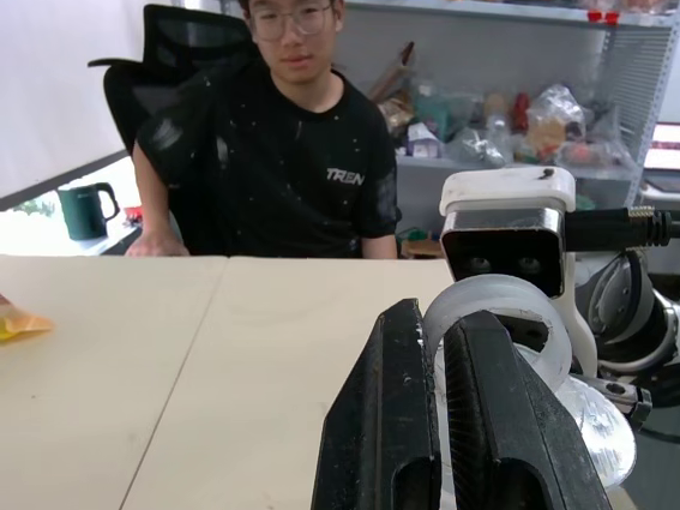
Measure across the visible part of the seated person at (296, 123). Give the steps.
True span ~ 46.5 cm
Edge pixels: (147, 122), (385, 124)
Apparent span = sqrt((385 - 147)**2 + (124 - 122)**2) = 238 px
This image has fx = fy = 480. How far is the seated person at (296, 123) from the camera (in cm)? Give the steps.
Depth = focal length * true span / apparent span = 480 * 46.5 / 238 = 93.8 cm
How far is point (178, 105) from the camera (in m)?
0.881
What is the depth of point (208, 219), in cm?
97.9
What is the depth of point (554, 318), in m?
0.111
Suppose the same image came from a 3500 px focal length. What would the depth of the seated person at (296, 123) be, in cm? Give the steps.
Depth = focal length * true span / apparent span = 3500 * 46.5 / 238 = 683.8 cm
